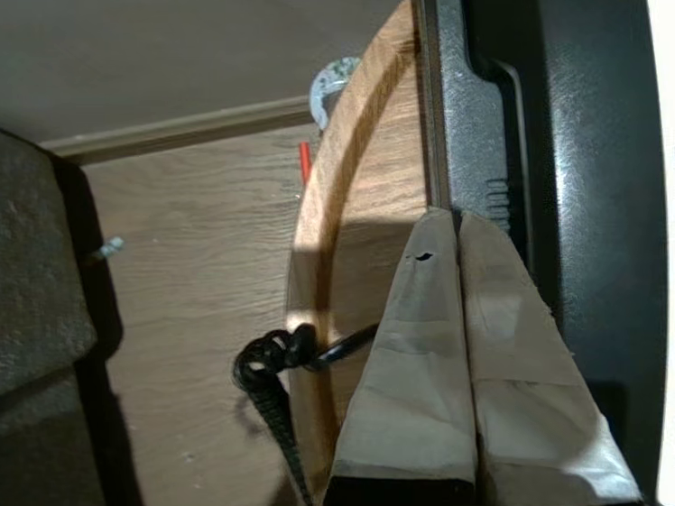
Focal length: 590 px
depth of the spot at pixel (17, 5)
Measure in centimeters. Reply in plain English.
Depth: 43.7 centimeters.
depth of the spot at pixel (131, 283)
Measure in centimeters. Reply in plain English.
Depth: 84.4 centimeters.
depth of the spot at pixel (573, 151)
Measure in centimeters. Reply in plain English.
Depth: 17.6 centimeters.
depth of the spot at pixel (650, 188)
Measure in centimeters. Reply in plain English.
Depth: 17.7 centimeters.
depth of the spot at pixel (283, 168)
Measure in centimeters. Reply in plain English.
Depth: 84.5 centimeters.
depth of the spot at pixel (512, 16)
Measure in centimeters. Reply in plain English.
Depth: 17.1 centimeters.
What distance separates the spot at pixel (96, 484) from the camera? Measure in centimeters. Reply in plain English.
Close to 69.7 centimeters.
what's the real distance the spot at pixel (17, 5) to the spot at pixel (283, 168)
Measure in centimeters. Reply in plain English.
I'd say 43.9 centimeters.
